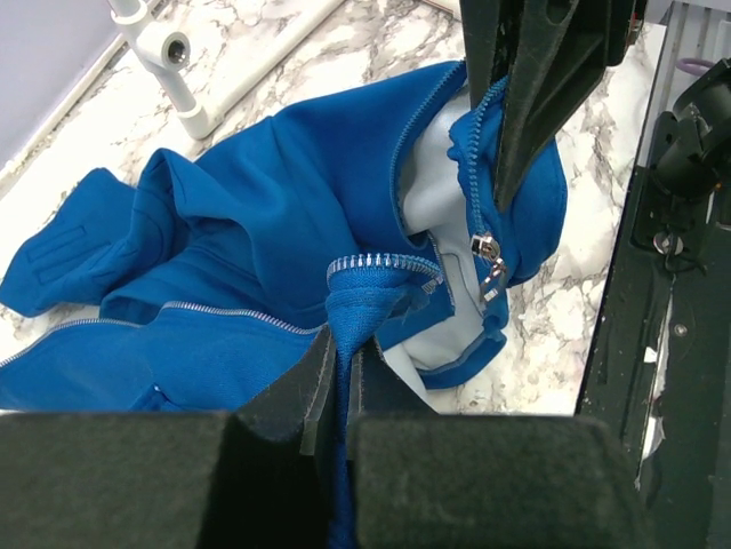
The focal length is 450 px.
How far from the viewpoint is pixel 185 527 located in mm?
31

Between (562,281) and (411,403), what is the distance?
445 millimetres

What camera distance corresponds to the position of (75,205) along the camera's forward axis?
1.589 ft

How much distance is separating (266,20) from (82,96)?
28.2 cm

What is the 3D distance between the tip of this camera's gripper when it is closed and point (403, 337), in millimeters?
272

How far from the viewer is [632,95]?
22.72 inches

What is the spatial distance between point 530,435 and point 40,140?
29.29 inches

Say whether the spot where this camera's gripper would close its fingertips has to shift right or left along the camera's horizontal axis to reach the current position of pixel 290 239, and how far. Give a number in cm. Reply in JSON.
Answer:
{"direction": "left", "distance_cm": 5.6}

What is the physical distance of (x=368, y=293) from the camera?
12.0 centimetres

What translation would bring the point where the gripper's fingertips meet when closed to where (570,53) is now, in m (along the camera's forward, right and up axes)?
(0.033, 0.089, 0.112)

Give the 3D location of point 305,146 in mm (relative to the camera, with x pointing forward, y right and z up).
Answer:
(372, -53, 111)

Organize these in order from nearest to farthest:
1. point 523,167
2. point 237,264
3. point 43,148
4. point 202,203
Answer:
point 523,167 → point 202,203 → point 237,264 → point 43,148

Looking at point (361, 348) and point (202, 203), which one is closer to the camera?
point (361, 348)

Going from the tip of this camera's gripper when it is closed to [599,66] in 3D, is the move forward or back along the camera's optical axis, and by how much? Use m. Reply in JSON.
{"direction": "forward", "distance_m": 0.044}

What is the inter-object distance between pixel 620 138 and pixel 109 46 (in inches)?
28.42

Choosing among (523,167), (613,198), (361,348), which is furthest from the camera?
(613,198)

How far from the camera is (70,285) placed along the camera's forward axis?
415 millimetres

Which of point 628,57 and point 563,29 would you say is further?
point 628,57

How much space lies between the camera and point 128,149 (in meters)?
0.574

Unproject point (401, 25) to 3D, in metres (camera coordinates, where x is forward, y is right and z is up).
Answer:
(0.642, 0.046, 0.367)

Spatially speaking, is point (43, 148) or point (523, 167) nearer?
point (523, 167)

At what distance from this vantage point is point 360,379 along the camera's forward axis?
0.098 meters

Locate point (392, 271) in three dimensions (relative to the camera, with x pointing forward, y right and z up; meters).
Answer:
(0.123, 0.006, 0.002)

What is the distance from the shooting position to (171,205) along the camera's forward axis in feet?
1.340

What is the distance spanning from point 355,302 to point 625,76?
64.6 cm

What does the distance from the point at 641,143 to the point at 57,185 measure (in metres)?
0.731

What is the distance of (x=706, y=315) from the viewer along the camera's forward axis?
45.9 cm
